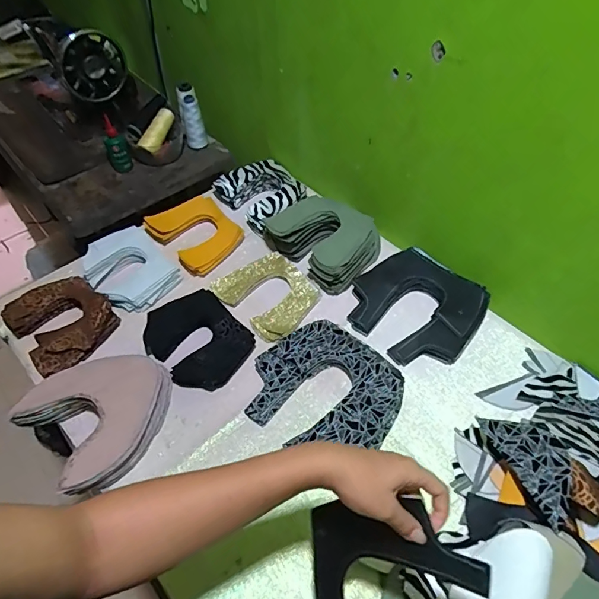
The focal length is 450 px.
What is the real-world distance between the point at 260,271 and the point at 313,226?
4.80 inches

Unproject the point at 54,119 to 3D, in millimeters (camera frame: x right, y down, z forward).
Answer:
(-617, -454, 1125)

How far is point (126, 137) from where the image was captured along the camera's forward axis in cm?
97.1

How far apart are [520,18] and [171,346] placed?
24.70 inches

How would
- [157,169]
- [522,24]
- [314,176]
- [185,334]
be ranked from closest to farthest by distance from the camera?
[522,24] < [185,334] < [314,176] < [157,169]

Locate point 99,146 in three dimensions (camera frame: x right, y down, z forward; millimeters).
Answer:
(-478, -367, 1069)

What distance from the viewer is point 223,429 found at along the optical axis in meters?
0.61

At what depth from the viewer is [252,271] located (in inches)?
30.72

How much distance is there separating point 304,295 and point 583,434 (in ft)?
1.43

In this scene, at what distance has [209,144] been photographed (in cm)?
107.1

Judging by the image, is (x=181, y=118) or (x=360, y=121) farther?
(x=181, y=118)

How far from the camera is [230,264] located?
809 millimetres

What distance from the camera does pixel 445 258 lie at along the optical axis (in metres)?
0.76

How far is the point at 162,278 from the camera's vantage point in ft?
2.48

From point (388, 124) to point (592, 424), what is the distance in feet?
1.69

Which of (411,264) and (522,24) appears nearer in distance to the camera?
(522,24)

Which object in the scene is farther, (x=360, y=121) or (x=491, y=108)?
(x=360, y=121)

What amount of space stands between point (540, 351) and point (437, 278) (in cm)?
18.9

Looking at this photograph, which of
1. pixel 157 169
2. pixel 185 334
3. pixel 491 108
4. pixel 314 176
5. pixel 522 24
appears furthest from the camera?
pixel 157 169

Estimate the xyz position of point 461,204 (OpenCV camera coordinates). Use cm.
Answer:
(25.4, -14.8, 69.8)

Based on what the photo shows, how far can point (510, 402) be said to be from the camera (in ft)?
2.05

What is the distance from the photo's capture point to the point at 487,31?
522 mm

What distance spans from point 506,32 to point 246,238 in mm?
509
